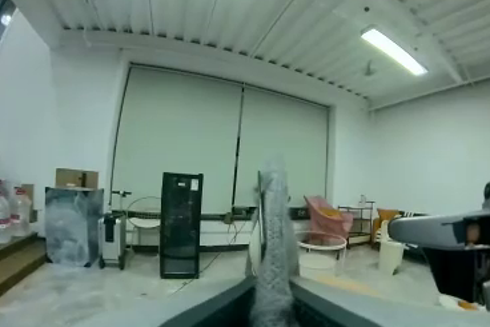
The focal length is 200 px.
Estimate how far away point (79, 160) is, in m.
2.038
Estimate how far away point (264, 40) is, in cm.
250.0
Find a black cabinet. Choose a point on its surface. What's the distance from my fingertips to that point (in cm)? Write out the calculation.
Where the fingertips would meet: pixel (277, 268), depth: about 11.0 cm
Black cabinet: pixel (183, 227), depth: about 186.2 cm
Ahead = object depth - fingertip depth = 186.2 - 11.0 = 175.2 cm
Right of the fingertips: about -80.1 cm
Down from the fingertips: about 45.2 cm
Distance = sqrt(ahead^2 + right^2 + down^2) = sqrt(175.2^2 + (-80.1)^2 + 45.2^2) = 197.9 cm
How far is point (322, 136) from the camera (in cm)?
378.9
